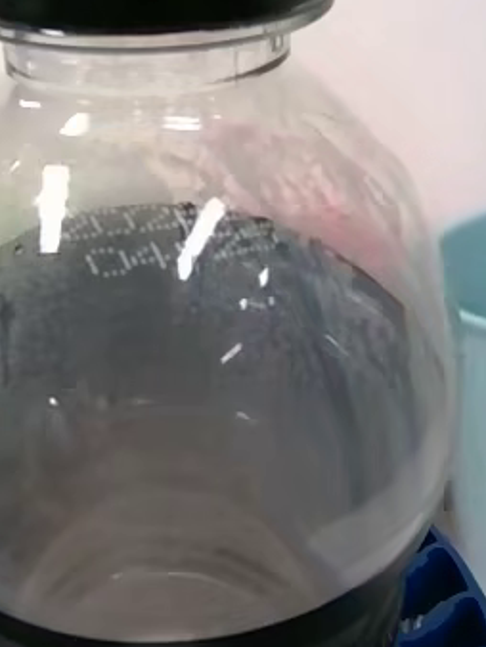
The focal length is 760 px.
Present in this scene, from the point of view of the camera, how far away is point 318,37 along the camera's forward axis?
0.425 m

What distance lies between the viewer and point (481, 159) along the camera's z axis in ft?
1.394

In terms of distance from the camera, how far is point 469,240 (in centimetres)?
39.0

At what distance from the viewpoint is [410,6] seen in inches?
15.76

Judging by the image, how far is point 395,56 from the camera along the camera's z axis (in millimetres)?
415

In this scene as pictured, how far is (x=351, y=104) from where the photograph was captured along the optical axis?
43.7 centimetres
